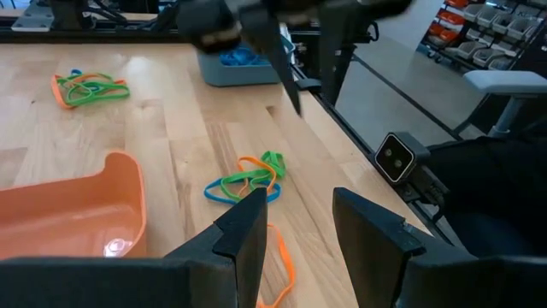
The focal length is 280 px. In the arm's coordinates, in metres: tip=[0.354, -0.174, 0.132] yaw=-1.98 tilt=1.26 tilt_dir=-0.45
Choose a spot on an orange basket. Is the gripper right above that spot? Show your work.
Orange basket: at (77, 217)
Where the gripper would land: below the image
Offset right in the image ≈ -0.163 m
Offset up in the image ≈ 0.077 m
Image right, in the arm's axes = (cos(yaw), sin(yaw)) = (cos(-1.98), sin(-1.98)) = (-0.398, -0.917)
Image up, in the arm's axes = (-sin(yaw), cos(yaw)) = (0.917, -0.398)
Move = offset right · image right + offset up · image up = -0.163 · (-0.398, -0.917) + 0.077 · (0.917, -0.398) = (0.135, 0.119) m
New position = tip + move = (0.354, -0.174) + (0.135, 0.119) = (0.489, -0.055) m
Distance to move = √(0.135² + 0.119²) = 0.180 m
Lined up (within 0.02 m)? 0.180 ≥ 0.02, so no
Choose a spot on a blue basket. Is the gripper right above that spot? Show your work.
Blue basket: at (220, 75)
Where the gripper would land: below the image
Offset right in the image ≈ -0.083 m
Offset up in the image ≈ 0.330 m
Image right, in the arm's axes = (cos(yaw), sin(yaw)) = (cos(-1.98), sin(-1.98)) = (-0.398, -0.917)
Image up, in the arm's axes = (-sin(yaw), cos(yaw)) = (0.917, -0.398)
Move = offset right · image right + offset up · image up = -0.083 · (-0.398, -0.917) + 0.330 · (0.917, -0.398) = (0.336, -0.055) m
New position = tip + move = (0.354, -0.174) + (0.336, -0.055) = (0.690, -0.229) m
Distance to move = √(0.336² + (-0.055)²) = 0.340 m
Lined up (within 0.02 m)? 0.340 ≥ 0.02, so no
